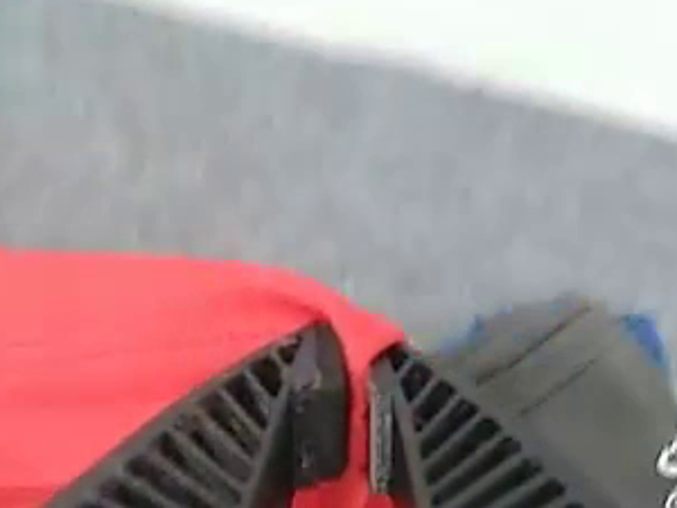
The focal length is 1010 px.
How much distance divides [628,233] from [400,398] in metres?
0.451

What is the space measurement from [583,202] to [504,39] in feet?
0.334

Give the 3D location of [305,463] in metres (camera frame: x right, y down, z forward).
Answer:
(-0.004, 0.025, 0.126)

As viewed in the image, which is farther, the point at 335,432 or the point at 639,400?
the point at 639,400

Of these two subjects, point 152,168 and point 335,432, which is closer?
point 335,432

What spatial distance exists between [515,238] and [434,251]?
1.91 inches

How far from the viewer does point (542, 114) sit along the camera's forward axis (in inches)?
23.14

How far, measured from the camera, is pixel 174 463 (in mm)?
109

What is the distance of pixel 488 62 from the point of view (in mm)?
576

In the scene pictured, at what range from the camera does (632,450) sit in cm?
39.6

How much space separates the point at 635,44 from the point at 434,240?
16.8cm

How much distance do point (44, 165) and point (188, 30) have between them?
121 mm

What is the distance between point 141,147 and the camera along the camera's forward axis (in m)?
0.504

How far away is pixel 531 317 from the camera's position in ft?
1.348

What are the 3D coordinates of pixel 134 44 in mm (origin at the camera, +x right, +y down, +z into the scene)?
(-107, -111, 541)

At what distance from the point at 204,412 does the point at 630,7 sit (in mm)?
478

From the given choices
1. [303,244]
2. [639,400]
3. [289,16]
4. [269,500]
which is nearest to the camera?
[269,500]

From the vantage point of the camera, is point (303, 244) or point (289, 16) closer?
point (303, 244)

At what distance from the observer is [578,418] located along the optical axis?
0.395m

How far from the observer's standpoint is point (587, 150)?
0.578 metres

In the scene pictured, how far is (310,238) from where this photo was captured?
0.496 m

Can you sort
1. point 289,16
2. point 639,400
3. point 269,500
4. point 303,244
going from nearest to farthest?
1. point 269,500
2. point 639,400
3. point 303,244
4. point 289,16

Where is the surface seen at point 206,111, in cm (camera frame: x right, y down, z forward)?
(-6.8, -7.3, 52.6)
